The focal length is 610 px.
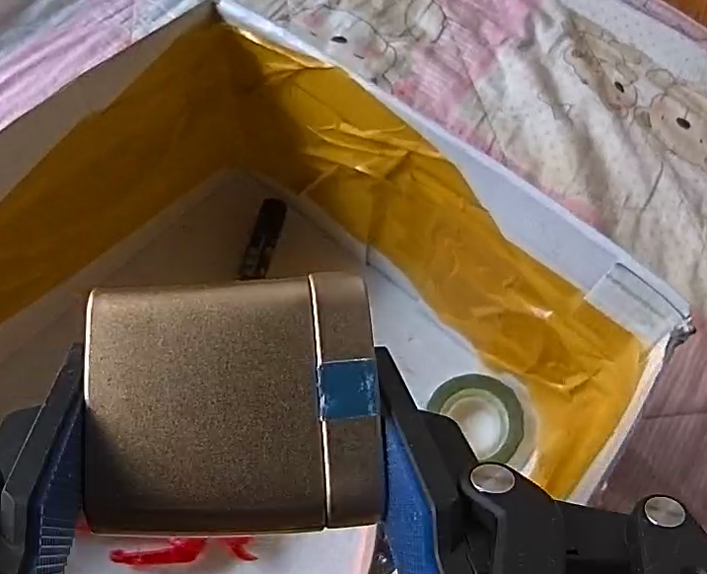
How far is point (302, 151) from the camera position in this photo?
0.273 metres

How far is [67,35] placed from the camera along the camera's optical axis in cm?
38.6

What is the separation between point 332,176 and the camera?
269 millimetres

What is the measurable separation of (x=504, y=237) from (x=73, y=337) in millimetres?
209

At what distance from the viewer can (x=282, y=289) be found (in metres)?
0.107

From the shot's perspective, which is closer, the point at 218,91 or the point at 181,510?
the point at 181,510

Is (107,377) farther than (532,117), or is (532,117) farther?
(532,117)

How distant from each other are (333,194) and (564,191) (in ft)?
0.494

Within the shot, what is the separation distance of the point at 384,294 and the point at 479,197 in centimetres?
10.4

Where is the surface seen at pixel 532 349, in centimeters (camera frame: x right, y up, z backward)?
(7.8, -2.8, -25.5)

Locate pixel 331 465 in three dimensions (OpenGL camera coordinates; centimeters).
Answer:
(-0.3, -2.9, -9.6)

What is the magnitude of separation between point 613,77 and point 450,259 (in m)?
0.248

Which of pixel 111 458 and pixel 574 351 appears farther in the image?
pixel 574 351

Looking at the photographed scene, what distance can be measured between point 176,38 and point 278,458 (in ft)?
0.643

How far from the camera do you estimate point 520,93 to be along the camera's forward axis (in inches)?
14.96

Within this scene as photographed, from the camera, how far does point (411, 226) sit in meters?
0.260

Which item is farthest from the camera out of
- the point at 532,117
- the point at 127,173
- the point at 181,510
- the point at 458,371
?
the point at 532,117

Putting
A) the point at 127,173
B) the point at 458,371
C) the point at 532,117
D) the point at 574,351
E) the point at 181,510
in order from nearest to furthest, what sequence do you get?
1. the point at 181,510
2. the point at 574,351
3. the point at 127,173
4. the point at 458,371
5. the point at 532,117

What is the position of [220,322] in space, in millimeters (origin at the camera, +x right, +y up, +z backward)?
(-23, -6, -103)

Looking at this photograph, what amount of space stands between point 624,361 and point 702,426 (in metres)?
0.127

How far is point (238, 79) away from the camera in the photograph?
263 mm

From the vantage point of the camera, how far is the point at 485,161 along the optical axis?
0.200 metres

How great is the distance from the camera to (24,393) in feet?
0.869
